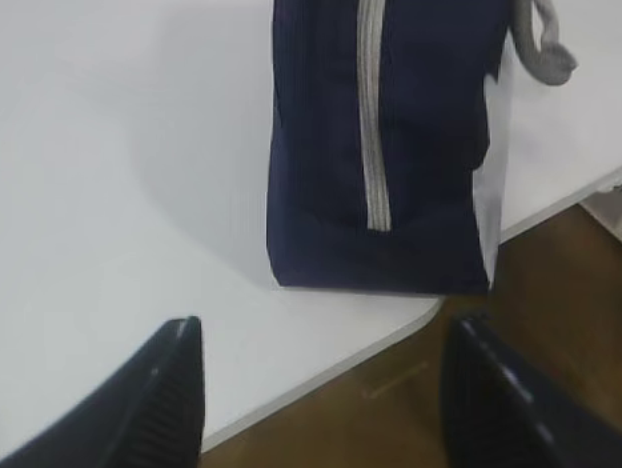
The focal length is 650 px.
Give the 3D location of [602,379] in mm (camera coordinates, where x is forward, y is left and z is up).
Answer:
(1145, -499, -247)

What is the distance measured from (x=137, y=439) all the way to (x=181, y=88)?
511 millimetres

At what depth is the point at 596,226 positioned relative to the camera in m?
1.33

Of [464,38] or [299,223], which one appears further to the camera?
[299,223]

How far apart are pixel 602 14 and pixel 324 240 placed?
37.7 centimetres

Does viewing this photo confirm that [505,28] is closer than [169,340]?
No

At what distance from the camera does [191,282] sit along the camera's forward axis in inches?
17.30

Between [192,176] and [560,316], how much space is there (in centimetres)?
93.0

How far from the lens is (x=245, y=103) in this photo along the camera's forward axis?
0.54m

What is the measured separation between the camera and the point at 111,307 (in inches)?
17.08

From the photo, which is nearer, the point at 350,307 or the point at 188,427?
the point at 188,427

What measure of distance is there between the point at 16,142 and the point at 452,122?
387 millimetres

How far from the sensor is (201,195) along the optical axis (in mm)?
485

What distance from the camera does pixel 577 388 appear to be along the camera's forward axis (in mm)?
1139

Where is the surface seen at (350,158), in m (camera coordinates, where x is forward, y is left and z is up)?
(0.322, -0.020, 0.038)

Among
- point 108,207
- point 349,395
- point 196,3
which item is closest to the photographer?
point 108,207

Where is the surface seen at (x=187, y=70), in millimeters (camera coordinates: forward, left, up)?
(575, 110, 146)

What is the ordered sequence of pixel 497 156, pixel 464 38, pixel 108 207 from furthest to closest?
pixel 108 207, pixel 497 156, pixel 464 38

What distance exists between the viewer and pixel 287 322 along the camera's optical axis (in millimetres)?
415

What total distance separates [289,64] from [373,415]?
91.9 cm

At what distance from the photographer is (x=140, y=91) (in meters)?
0.56

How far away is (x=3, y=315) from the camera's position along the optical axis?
0.44 meters

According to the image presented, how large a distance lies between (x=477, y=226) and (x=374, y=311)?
0.310ft
